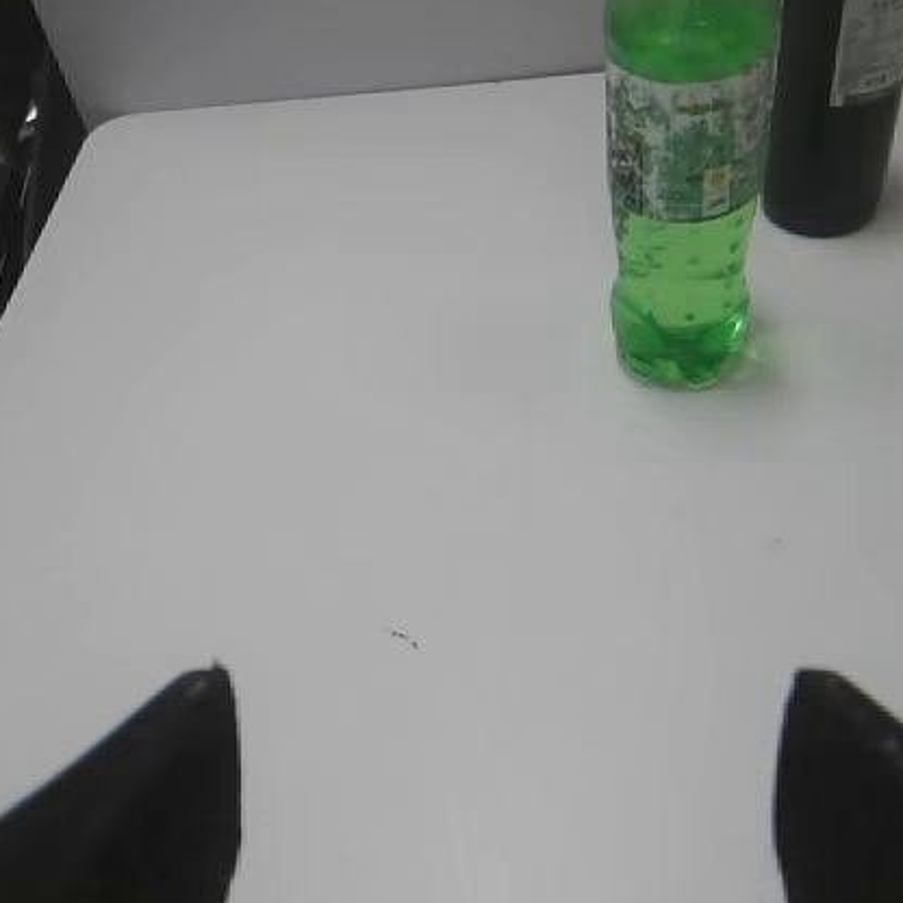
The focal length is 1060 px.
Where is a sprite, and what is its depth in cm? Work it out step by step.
Position in the image: (691, 181)
Edge pixels: (608, 183), (762, 183)
Size in pixels = 762 − 608 = 154 px
Real size ≈ 5.7 cm
Distance from the camera = focal length × real size ÷ size in pixels = 1060 × 5.7 ÷ 154 = 39.2 cm
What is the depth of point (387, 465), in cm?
46.5
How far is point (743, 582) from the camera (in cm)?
41.1
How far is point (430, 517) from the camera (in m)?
0.445
